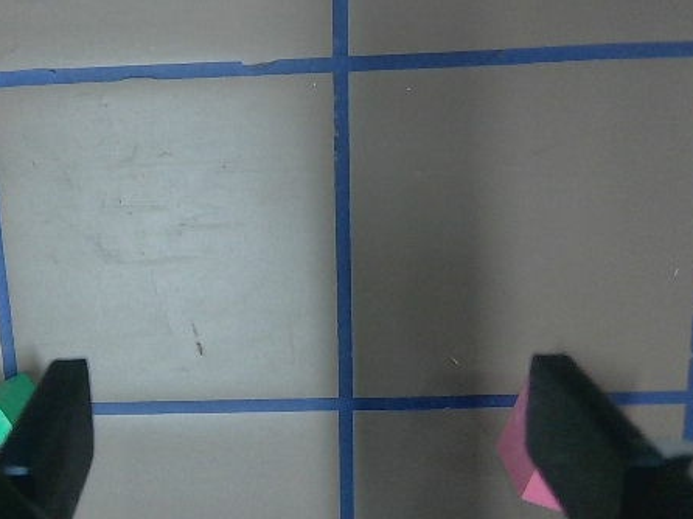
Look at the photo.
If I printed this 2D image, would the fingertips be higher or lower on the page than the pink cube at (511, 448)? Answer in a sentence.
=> In the 2D image, the fingertips appear higher than the pink cube at (511, 448).
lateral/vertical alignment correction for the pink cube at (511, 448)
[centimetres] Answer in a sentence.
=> I'd say 15.7 centimetres to the right and 20.3 centimetres down.
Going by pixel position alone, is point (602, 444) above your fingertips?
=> No.
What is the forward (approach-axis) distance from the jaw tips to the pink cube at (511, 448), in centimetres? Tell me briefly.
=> 30.7 centimetres or so.
